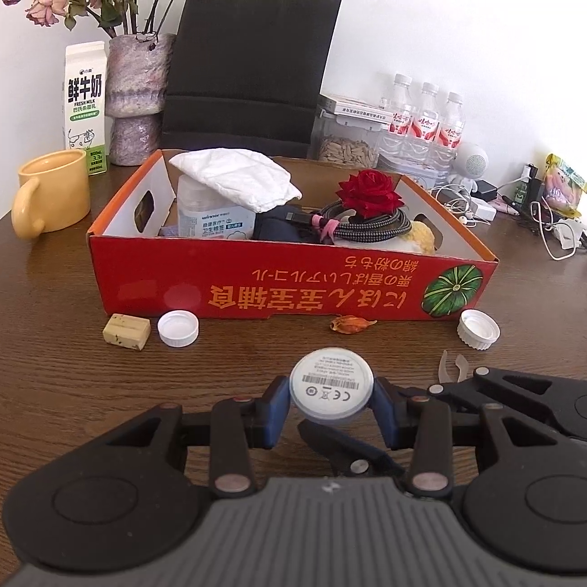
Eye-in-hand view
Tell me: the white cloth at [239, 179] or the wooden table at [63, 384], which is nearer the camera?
Going with the wooden table.
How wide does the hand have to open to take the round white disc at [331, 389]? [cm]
Somewhere near 3.6 centimeters.
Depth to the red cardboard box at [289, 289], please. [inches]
Looks like 9.6 inches.
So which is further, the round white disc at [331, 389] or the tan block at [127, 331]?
The tan block is further away.
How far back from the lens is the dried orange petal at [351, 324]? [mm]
About 265 millimeters.
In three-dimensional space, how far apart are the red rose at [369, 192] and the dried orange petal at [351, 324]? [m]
Looks like 0.127 meters.
